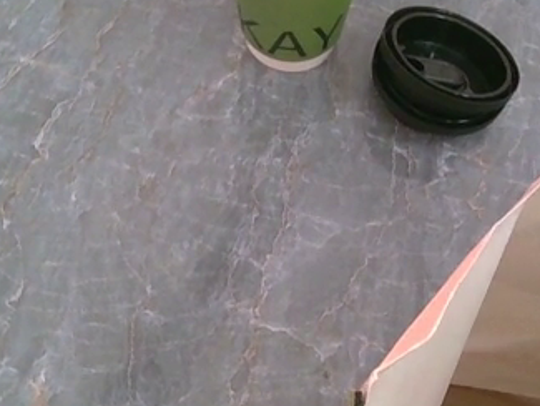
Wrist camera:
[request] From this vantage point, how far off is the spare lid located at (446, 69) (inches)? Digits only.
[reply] 16.3
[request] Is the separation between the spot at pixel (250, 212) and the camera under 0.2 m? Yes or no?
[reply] no
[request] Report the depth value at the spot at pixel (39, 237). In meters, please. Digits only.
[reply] 0.380
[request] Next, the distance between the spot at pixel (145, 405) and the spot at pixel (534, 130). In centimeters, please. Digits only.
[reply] 29.0
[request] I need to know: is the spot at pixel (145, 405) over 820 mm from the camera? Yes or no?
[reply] no
